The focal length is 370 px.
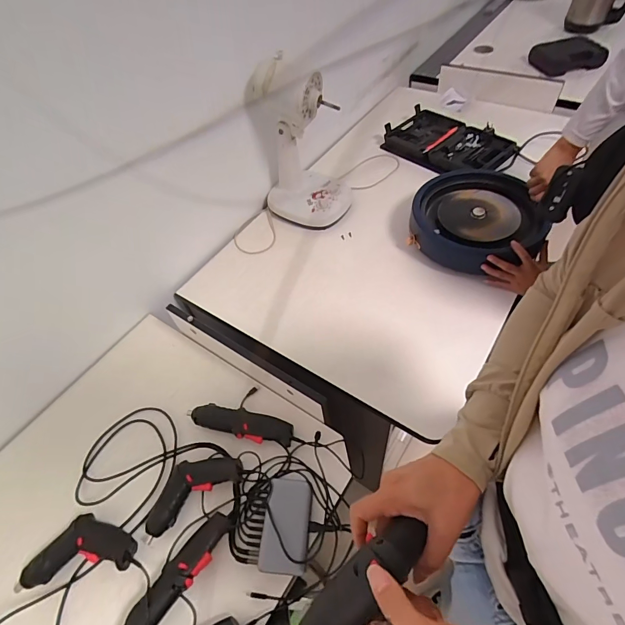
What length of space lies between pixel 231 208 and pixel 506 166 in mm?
871

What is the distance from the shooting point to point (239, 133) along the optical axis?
2.972ft

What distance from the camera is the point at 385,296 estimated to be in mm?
876

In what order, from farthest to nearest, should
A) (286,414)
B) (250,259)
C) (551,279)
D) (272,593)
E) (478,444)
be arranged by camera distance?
1. (250,259)
2. (286,414)
3. (272,593)
4. (551,279)
5. (478,444)

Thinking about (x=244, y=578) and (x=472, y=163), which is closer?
(x=244, y=578)

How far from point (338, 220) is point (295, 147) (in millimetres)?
224

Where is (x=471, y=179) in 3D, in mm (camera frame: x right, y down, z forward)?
(416, -349, 980)

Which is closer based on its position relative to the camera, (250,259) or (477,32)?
(250,259)

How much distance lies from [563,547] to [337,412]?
0.57 m

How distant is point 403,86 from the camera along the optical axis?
60.85 inches

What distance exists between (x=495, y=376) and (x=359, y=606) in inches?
9.32

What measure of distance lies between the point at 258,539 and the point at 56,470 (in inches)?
16.32

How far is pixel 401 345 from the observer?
0.81 meters

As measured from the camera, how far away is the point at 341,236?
101.6 cm

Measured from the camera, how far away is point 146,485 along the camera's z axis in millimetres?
672

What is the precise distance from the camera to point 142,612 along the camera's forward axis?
1.750ft

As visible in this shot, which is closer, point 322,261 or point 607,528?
point 607,528

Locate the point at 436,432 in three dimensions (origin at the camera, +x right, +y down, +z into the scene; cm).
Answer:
(22.5, 21.9, 68.0)

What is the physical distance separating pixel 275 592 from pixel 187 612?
0.13m

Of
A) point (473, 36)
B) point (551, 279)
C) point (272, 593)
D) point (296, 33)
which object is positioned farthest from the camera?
point (473, 36)

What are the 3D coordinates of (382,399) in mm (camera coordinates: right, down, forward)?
(136, 170, 730)

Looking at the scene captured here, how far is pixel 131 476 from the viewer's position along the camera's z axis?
2.064 feet

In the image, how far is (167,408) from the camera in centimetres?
76.1
